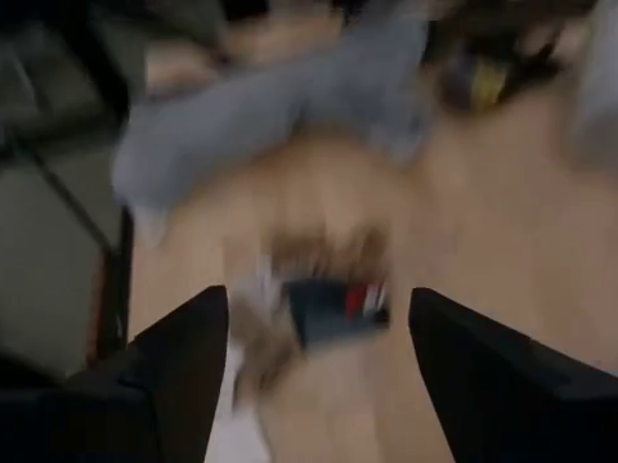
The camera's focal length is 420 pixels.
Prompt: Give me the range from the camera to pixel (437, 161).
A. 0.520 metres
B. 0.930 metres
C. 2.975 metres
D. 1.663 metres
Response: A

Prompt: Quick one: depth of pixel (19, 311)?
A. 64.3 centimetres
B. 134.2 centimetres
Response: B

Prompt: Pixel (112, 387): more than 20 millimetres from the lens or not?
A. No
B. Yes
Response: B

